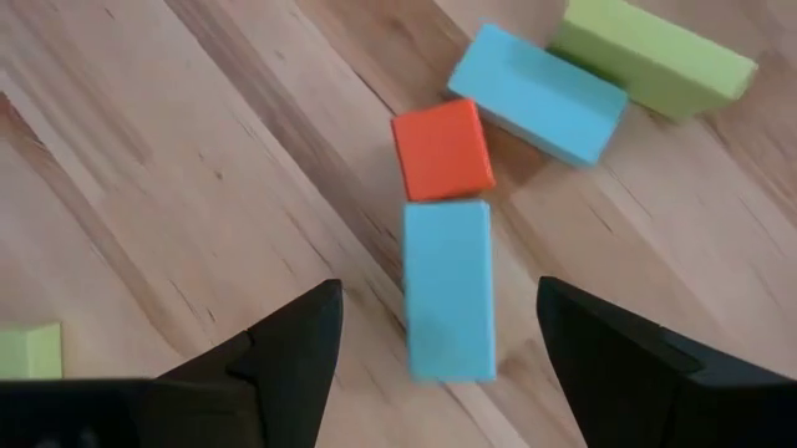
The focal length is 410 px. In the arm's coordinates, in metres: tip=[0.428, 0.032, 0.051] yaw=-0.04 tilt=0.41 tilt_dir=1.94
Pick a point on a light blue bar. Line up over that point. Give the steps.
Light blue bar: at (450, 305)
Going straight down, the gripper lands at: (451, 282)
Offset right in the image: about -0.001 m
Offset up in the image: about -0.007 m
Image right, in the arm's axes = (cos(yaw), sin(yaw)) = (cos(-0.04), sin(-0.04)) = (0.999, -0.040)
Image up, in the arm's axes = (-sin(yaw), cos(yaw)) = (0.040, 0.999)
Move = offset right * image right + offset up * image up = -0.001 * (0.999, -0.040) + (-0.007) * (0.040, 0.999) = (-0.001, -0.007) m
Goal = tip + move = (0.428, 0.032) + (-0.001, -0.007) = (0.427, 0.025) m
Length of the move = sqrt((-0.001)^2 + (-0.007)^2) = 0.007 m
Lined up before the move (within 0.02 m)? 0.007 < 0.02, so yes
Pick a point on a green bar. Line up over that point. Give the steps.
Green bar: at (654, 50)
Going straight down, the gripper lands at: (451, 282)
Offset right in the image: about 0.065 m
Offset up in the image: about 0.076 m
Image right, in the arm's axes = (cos(yaw), sin(yaw)) = (cos(-0.04), sin(-0.04)) = (0.999, -0.040)
Image up, in the arm's axes = (-sin(yaw), cos(yaw)) = (0.040, 0.999)
Move = offset right * image right + offset up * image up = 0.065 * (0.999, -0.040) + 0.076 * (0.040, 0.999) = (0.068, 0.073) m
Goal = tip + move = (0.428, 0.032) + (0.068, 0.073) = (0.496, 0.105) m
Length of the move = sqrt(0.068^2 + 0.073^2) = 0.100 m
Lined up before the move (within 0.02 m)? 0.100 >= 0.02, so no
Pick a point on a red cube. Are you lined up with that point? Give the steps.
Red cube: at (438, 148)
Going straight down, the gripper lands at: (451, 282)
Offset right in the image: about -0.004 m
Offset up in the image: about 0.046 m
Image right, in the arm's axes = (cos(yaw), sin(yaw)) = (cos(-0.04), sin(-0.04)) = (0.999, -0.040)
Image up, in the arm's axes = (-sin(yaw), cos(yaw)) = (0.040, 0.999)
Move = offset right * image right + offset up * image up = -0.004 * (0.999, -0.040) + 0.046 * (0.040, 0.999) = (-0.002, 0.046) m
Goal = tip + move = (0.428, 0.032) + (-0.002, 0.046) = (0.426, 0.078) m
Length of the move = sqrt((-0.002)^2 + 0.046^2) = 0.046 m
Lined up (within 0.02 m)? 0.046 >= 0.02, so no
